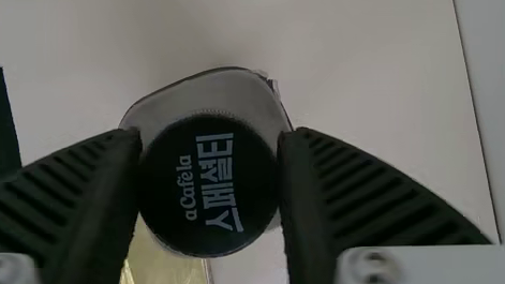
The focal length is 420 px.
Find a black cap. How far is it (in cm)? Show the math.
Pixel: (208, 180)
Opposite edges: (208, 115), (208, 256)
Size in the image = 256 − 115 = 141 px
Physical size ≈ 3.5 cm
Depth = focal length × physical size / size in the image = 420 × 3.5 / 141 = 10.4 cm
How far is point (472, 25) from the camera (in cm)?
27.2
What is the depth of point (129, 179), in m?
0.10
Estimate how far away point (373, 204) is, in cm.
8.3
